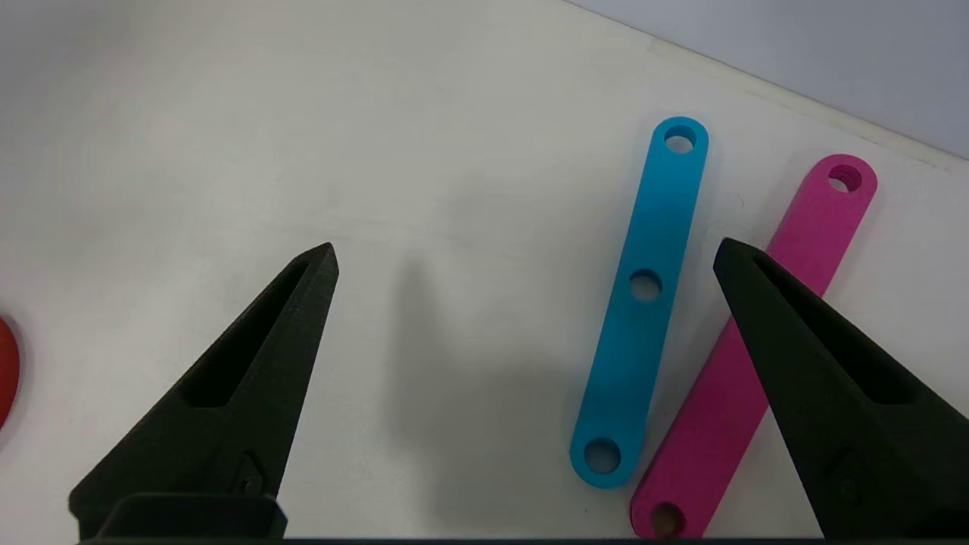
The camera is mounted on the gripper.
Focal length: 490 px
The blue strip seen at [610, 426] width, in centimeters? Number only. 1.8
Okay, and how long is the blue strip seen at [610, 426], in centimeters? Number only. 11.7
How far is the pink strip seen at [694, 464] from where the picture was taken, in centimeters? Number only. 13.0
